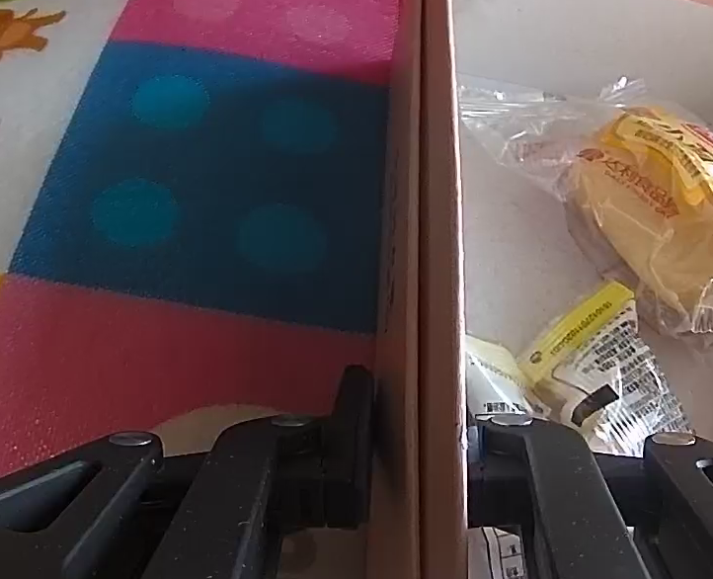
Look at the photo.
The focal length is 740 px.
The camera sees the point at <697, 133> at a depth of 0.187 m.
The point at <145, 328> appears at a camera distance of 0.175 m.
The distance from the camera to the point at <209, 350> is 0.174 m.
The point at <258, 233> lies at roughly 0.195 m from the camera.
The point at <209, 350> and the point at <366, 22> are 0.140 m apart.
